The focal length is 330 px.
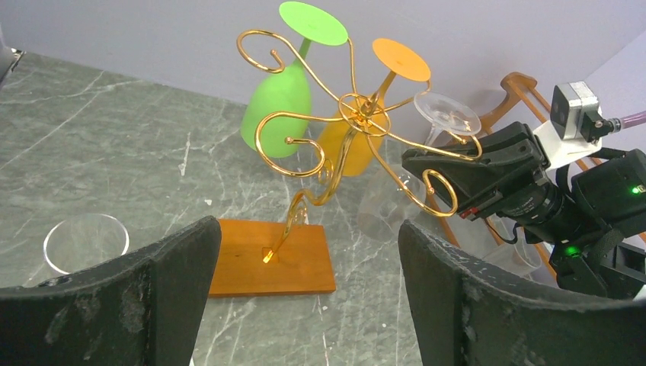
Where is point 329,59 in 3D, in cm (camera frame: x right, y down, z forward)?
(1.5, -26.2, 68.3)

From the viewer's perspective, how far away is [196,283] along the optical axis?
122 millimetres

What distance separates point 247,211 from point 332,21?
342 mm

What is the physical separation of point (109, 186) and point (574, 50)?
3.233ft

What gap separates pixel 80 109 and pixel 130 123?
78mm

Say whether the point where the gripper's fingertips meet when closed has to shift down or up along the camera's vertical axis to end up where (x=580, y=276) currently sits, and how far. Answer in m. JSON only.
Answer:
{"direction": "down", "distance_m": 0.078}

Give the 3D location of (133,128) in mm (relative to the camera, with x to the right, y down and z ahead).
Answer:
(-329, -99, 570)

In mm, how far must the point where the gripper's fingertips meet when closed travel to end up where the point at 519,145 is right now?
260

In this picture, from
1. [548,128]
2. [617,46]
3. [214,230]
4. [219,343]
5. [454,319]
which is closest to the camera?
[454,319]

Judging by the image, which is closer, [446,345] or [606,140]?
[446,345]

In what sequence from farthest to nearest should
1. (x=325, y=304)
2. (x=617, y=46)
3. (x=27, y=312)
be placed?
1. (x=617, y=46)
2. (x=325, y=304)
3. (x=27, y=312)

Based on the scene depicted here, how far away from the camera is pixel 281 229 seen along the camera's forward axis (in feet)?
1.83

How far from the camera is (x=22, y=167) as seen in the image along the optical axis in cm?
45.5

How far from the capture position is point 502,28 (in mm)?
677

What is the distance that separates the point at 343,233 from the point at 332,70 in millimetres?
346

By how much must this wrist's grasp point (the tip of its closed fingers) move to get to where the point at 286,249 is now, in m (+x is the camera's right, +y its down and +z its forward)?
(-0.052, 0.088, 0.389)

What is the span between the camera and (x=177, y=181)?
0.55 m

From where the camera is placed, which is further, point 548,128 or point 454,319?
point 548,128

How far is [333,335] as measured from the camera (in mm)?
508

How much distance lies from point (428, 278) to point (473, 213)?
274 millimetres

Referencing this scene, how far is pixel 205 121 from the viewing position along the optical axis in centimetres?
65.2

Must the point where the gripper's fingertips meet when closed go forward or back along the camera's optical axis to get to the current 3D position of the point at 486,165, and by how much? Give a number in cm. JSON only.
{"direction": "forward", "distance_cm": 17.0}

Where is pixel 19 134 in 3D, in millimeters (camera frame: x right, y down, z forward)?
(-446, -74, 479)

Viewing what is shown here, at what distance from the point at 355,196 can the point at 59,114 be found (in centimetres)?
54.8

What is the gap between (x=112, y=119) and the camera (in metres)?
0.56

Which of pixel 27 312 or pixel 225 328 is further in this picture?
pixel 225 328

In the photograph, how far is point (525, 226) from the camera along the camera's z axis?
0.36 metres
